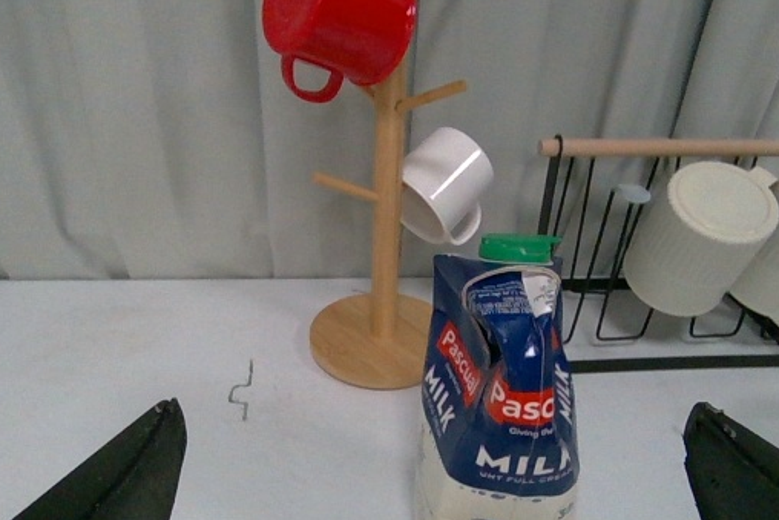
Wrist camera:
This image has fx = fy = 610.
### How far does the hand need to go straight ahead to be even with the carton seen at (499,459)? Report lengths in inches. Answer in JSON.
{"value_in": 3.9}

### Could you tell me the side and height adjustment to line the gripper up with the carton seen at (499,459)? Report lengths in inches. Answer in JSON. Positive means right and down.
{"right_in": 1.7, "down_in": 4.6}

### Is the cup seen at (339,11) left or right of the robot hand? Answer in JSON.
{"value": "left"}

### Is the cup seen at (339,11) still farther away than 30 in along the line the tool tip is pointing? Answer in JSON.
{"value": false}

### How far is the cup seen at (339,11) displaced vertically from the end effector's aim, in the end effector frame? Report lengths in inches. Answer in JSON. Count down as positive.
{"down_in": -1.1}

